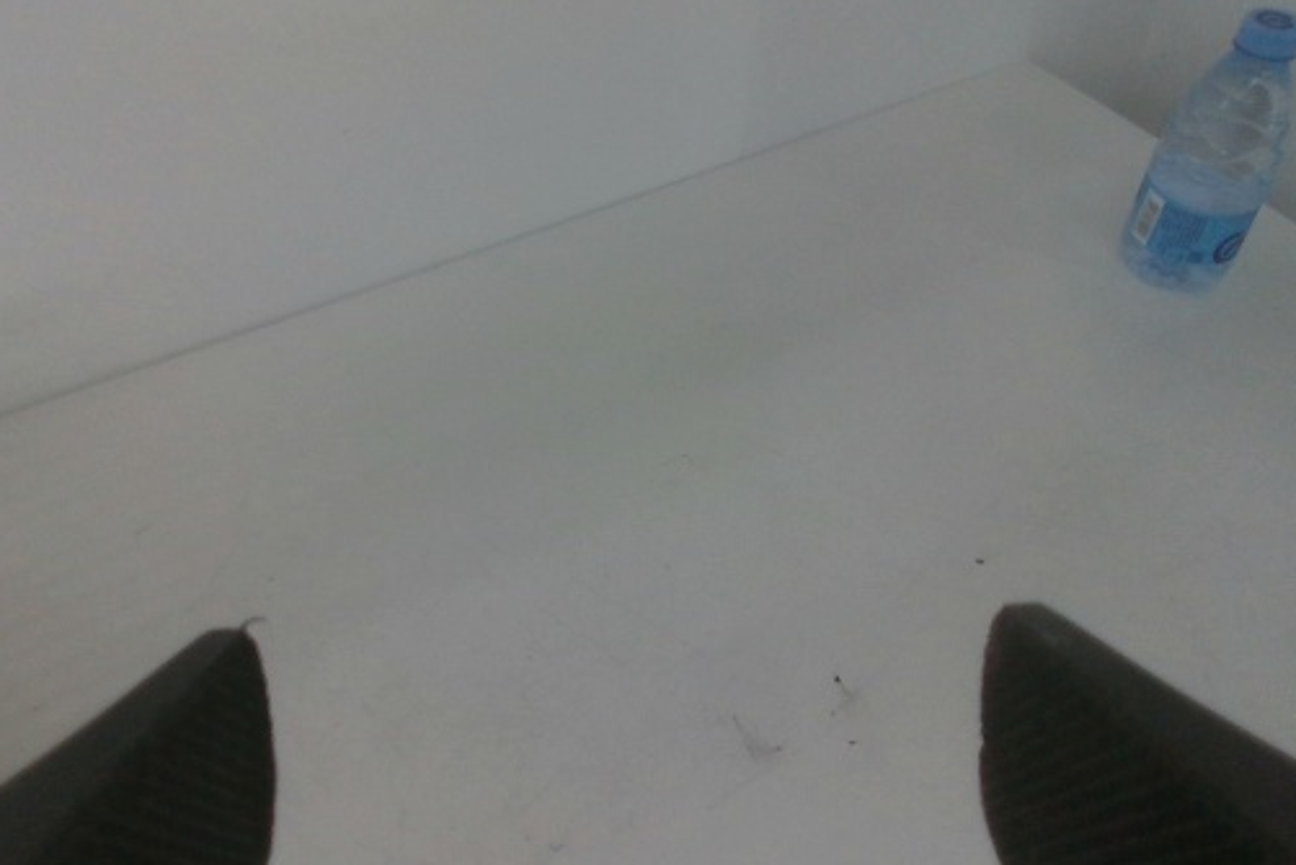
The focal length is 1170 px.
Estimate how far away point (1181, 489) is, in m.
0.598
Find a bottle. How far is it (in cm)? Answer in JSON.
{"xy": [1212, 156], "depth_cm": 63.5}
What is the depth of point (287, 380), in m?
0.674
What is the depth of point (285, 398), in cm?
66.4
